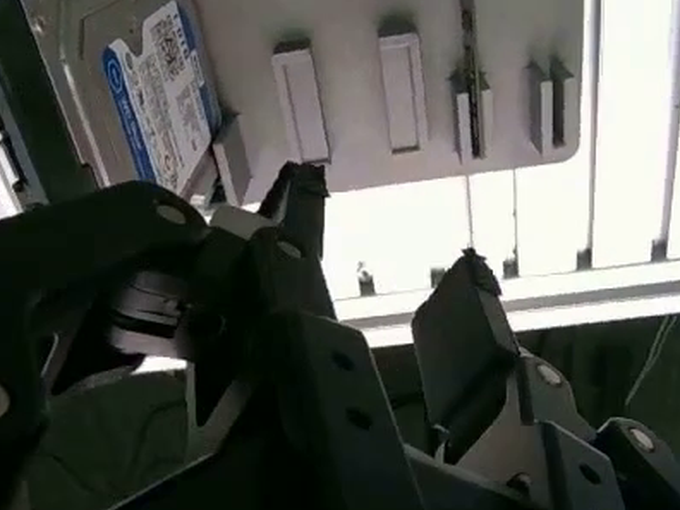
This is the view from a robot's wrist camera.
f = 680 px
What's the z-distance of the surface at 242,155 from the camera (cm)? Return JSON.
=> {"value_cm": 32.8}
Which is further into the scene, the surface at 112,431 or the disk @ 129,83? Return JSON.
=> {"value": "surface at 112,431"}
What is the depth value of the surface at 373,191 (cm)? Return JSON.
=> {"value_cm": 35.4}
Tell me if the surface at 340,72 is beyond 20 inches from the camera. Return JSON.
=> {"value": false}
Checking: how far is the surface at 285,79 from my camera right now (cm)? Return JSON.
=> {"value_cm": 30.7}
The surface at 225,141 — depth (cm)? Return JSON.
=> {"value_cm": 30.1}
